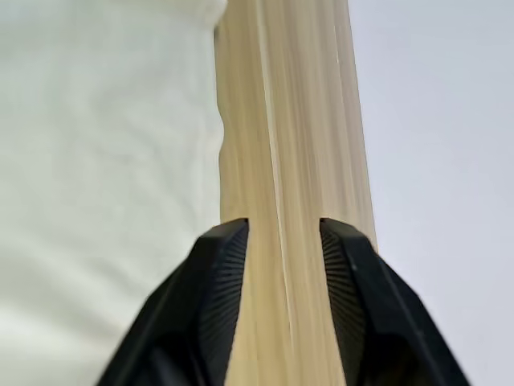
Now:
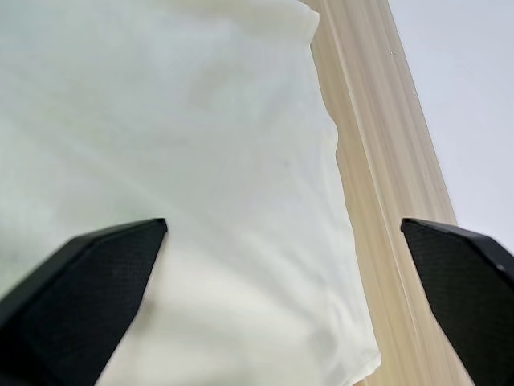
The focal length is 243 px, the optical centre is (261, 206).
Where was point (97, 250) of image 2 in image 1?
on the gripper
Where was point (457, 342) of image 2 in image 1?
on the gripper
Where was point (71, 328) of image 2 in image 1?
on the gripper
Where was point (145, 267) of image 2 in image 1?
on the gripper
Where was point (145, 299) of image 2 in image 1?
out of view
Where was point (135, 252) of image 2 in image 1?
on the gripper
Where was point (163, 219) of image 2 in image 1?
out of view
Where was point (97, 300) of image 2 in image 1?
on the gripper
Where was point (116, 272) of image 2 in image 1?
on the gripper
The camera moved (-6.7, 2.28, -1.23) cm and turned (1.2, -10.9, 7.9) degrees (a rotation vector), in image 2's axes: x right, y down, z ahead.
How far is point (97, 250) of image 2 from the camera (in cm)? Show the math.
In image 1: it moves with the camera, so can't triangulate
Depth by eye ≈ 6.2 cm
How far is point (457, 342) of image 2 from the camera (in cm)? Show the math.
In image 1: it moves with the camera, so can't triangulate
Depth by eye ≈ 7.1 cm
